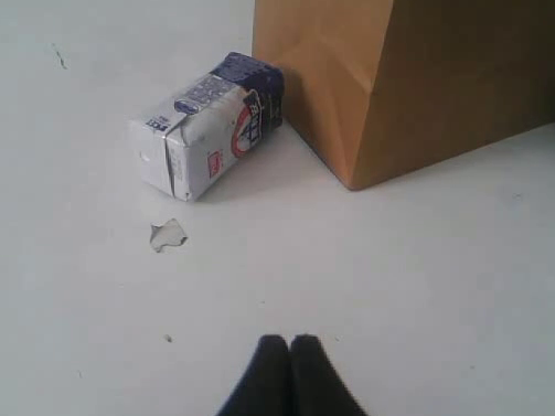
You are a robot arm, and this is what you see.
The maximum extent of the small white-blue carton at [205, 140] is roughly 10.9 centimetres.
For the small white-blue carton at [205, 140], the width is 5.3 centimetres.
The z-distance from the camera to the brown paper bag at [448, 66] is 30.4 centimetres.
From the look of it, the small white-blue carton at [205, 140] is 30.6 centimetres from the camera.
